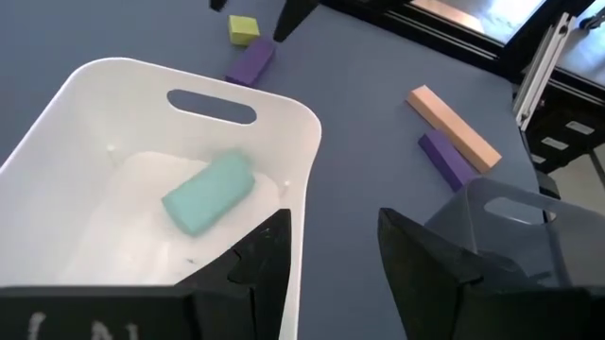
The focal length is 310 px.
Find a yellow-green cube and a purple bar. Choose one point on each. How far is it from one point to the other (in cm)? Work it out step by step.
Yellow-green cube: pixel (244, 32), depth ~ 32.2 cm
Purple bar: pixel (457, 171), depth ~ 29.8 cm
Gap in the image plane ~ 25.9 cm
Depth gap = 32.2 - 29.8 = 2.4 cm
Straight-line distance = sqrt(gap in the image plane**2 + depth gap**2) = sqrt(25.9**2 + 2.4**2) = 26.0 cm
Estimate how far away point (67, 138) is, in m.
0.162
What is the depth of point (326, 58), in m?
0.359
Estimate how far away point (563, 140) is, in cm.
51.2
